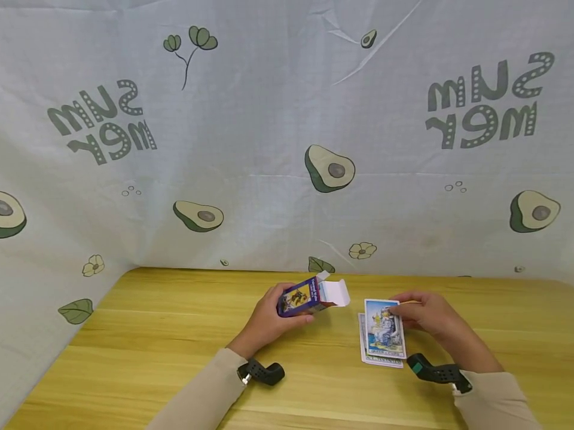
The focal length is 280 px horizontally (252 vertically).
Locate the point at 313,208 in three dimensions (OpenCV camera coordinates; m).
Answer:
(0.050, -0.014, 0.548)

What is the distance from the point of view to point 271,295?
1.691 feet

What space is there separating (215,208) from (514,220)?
1.826 ft

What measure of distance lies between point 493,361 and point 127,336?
577 millimetres

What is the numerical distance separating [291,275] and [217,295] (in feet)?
0.584

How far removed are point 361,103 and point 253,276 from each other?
45.8 cm

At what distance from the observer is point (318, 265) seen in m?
0.647

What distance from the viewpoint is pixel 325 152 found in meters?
0.482

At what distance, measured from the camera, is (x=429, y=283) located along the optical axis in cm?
62.4

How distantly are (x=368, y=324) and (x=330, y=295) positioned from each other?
8.9 cm

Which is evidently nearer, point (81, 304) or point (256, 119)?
point (256, 119)

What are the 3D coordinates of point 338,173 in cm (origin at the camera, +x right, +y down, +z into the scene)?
(8.9, -8.2, 50.4)

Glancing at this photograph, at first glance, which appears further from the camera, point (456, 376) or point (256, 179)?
point (256, 179)

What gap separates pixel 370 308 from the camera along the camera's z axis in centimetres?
52.2

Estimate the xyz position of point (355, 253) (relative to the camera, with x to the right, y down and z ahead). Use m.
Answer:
(0.146, 0.092, 0.619)

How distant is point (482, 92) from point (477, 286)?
1.313ft

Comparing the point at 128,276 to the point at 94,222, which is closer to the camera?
the point at 94,222

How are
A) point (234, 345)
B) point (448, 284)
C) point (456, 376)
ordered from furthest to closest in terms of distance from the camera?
point (448, 284), point (234, 345), point (456, 376)

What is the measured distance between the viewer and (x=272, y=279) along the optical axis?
0.658 m

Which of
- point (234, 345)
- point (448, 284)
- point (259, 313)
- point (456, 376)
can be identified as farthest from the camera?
point (448, 284)

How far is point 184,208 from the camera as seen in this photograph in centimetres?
52.9

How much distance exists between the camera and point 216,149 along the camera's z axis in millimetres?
467

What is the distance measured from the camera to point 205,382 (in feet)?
1.292
